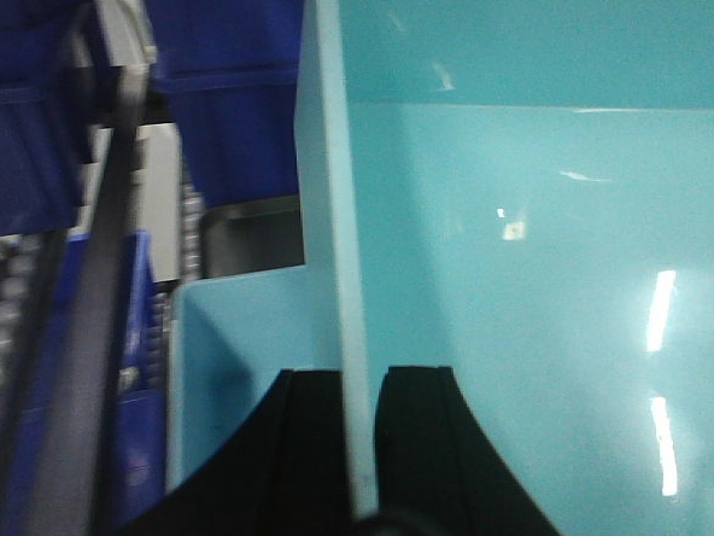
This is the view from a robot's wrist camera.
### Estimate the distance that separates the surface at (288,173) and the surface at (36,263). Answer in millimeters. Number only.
287

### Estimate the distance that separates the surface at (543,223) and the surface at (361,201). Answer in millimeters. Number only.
70

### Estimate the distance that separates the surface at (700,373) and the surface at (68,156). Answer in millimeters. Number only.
620

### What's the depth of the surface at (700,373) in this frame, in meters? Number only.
0.223

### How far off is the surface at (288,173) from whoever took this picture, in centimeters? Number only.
69.5

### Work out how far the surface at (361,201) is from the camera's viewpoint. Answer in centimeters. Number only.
22.7

